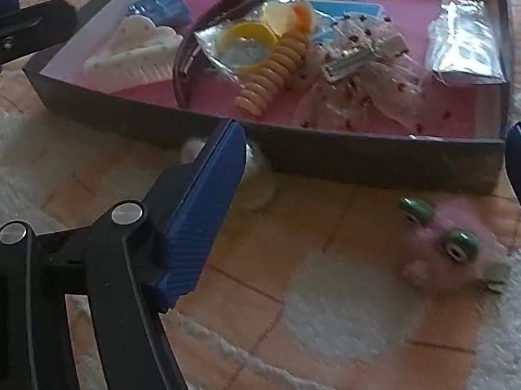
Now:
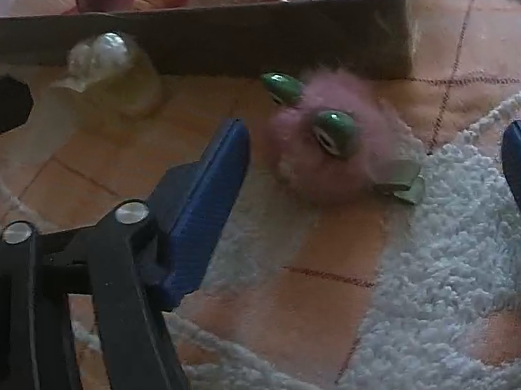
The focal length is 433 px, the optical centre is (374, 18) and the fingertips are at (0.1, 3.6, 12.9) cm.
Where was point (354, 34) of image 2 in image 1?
[463, 165]
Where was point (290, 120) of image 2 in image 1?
[426, 237]
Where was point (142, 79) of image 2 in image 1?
[262, 180]
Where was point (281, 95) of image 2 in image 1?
[417, 216]
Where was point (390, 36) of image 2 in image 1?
[489, 167]
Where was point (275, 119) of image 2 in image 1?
[413, 236]
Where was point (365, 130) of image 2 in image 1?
[482, 244]
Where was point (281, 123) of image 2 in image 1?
[418, 239]
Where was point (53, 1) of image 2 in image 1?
[138, 76]
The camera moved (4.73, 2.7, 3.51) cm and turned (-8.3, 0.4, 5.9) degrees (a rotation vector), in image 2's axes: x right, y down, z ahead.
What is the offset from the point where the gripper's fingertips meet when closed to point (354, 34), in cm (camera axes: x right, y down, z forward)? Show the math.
Match in image 1: (463, 165)
Lens distortion: small
Without the rotation = (463, 165) rotated by (8.3, -0.4, -5.9) degrees = (468, 89)
Disparity in x = 468 − 354 = 114 px
Pixels from centre = 468 − 374 = 94 px
Depth = (focal length × move right − pixels from centre × move ahead) / disparity = (433 × 4.73 − 94 × 3.51) / 114 = (2048.09 − 329.94) / 114 = 1718.15 / 114 = 15.1 cm
Right of the camera = (x − centre x) × depth / focal length = (354 − 374) × 15.1 / 433 = -0.7 cm
Down from the camera = (y − centre y) × depth / focal length = (34 − 18) × 15.1 / 433 = 0.6 cm
Offset = (right, down, depth) − fingertips = (-0.7, 0.6, 15.1) − (0.1, 3.6, 12.9) = (-0.8, -3.0, 2.2) cm
Is that point where the fingertips would close? no
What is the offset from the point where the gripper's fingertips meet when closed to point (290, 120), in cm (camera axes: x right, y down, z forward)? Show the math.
Match in image 1: (426, 237)
Lens distortion: too large to triangulate
Depth by eye ≈ 11.1 cm
Right of the camera = (x − centre x) × depth / focal length = (290 − 374) × 11.1 / 433 = -2.2 cm
Down from the camera = (y − centre y) × depth / focal length = (120 − 18) × 11.1 / 433 = 2.6 cm
Offset = (right, down, depth) − fingertips = (-2.2, 2.6, 11.1) − (0.1, 3.6, 12.9) = (-2.3, -1.0, -1.8) cm
Is that point where the fingertips would close? maybe
